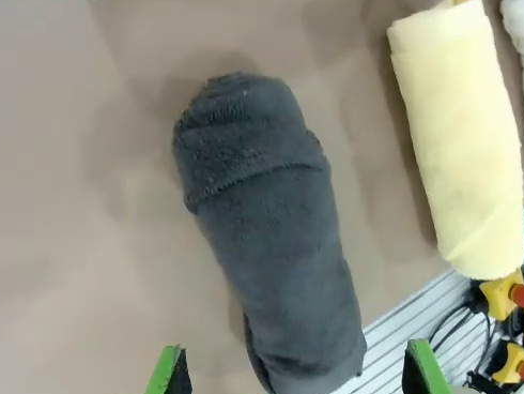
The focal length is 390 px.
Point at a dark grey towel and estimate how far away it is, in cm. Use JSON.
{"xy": [265, 228], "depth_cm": 19.0}
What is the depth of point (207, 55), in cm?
21.6
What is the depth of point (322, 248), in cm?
20.6
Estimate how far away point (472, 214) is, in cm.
26.7
